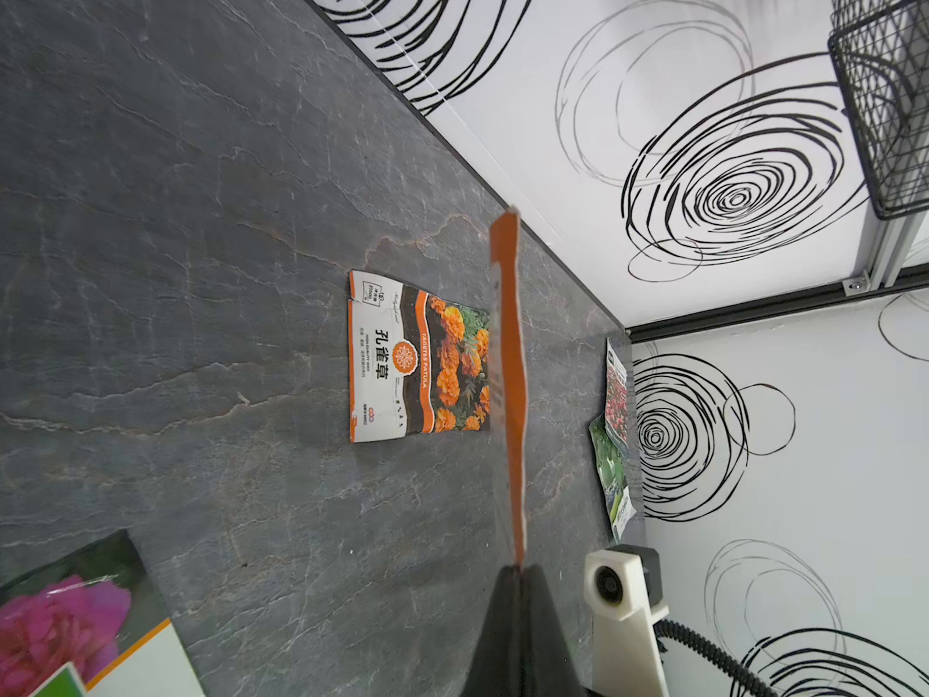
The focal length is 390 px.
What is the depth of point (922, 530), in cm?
56.8
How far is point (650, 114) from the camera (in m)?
0.414
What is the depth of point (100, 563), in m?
0.150
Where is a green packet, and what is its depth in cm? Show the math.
Pixel: (609, 456)
Endpoints: (598, 417), (625, 525)
Size in pixels = sqrt((625 - 598)^2 + (525 - 417)^2) = 111 px
Physical size ≈ 17.4 cm
Distance = focal length * physical size / size in pixels = 390 * 17.4 / 111 = 61.1 cm
